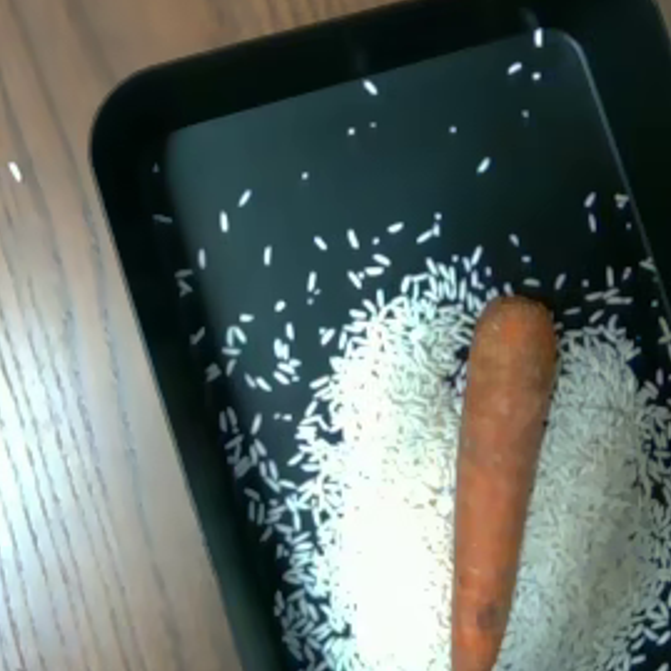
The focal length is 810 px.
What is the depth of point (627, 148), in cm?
29.3
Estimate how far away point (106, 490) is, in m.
0.265
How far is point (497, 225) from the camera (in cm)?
28.8
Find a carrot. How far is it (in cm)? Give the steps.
Pixel: (502, 462)
Opposite edges: (454, 486), (531, 496)
Size in pixels = √((531 − 454)² + (496 − 486)²) = 78 px
Actual size ≈ 2.5 cm
Distance from the camera = focal length × actual size ÷ size in pixels = 810 × 2.5 ÷ 78 = 26.0 cm
